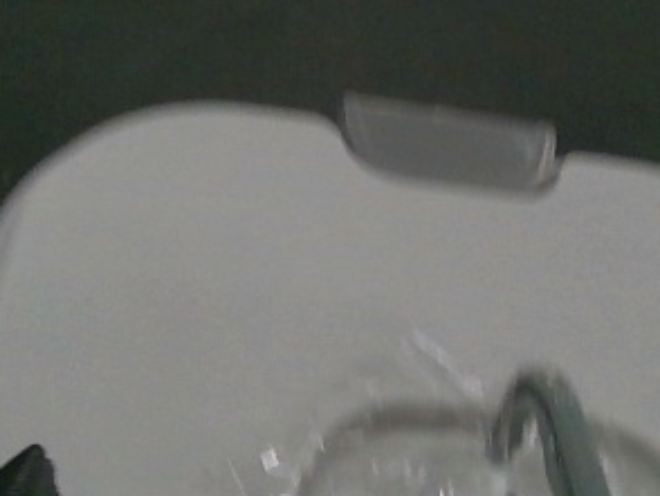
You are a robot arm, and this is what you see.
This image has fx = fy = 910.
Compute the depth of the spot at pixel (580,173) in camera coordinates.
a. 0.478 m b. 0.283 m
b.
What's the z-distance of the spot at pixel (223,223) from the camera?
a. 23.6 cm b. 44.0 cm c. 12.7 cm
a.
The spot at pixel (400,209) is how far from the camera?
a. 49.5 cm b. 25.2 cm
b.
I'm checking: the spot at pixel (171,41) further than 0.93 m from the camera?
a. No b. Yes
a.
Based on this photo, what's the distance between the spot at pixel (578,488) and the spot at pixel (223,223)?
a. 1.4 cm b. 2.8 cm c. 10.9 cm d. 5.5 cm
c.
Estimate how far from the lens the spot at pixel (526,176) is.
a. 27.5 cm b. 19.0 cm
a.
